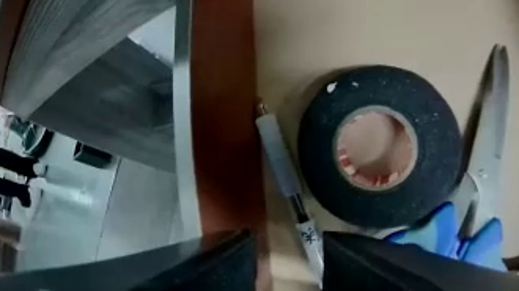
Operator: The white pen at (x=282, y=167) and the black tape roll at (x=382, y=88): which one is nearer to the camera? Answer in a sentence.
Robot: Measured from the camera, the closer of the white pen at (x=282, y=167) and the black tape roll at (x=382, y=88) is the black tape roll.
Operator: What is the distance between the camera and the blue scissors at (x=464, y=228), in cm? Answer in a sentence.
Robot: Measured from the camera, the blue scissors at (x=464, y=228) is 8.3 centimeters away.
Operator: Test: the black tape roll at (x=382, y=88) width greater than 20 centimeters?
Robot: no
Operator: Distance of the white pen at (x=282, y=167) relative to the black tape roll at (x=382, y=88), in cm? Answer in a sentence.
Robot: Measured point to point, the black tape roll at (x=382, y=88) and the white pen at (x=282, y=167) are 6.5 centimeters apart.
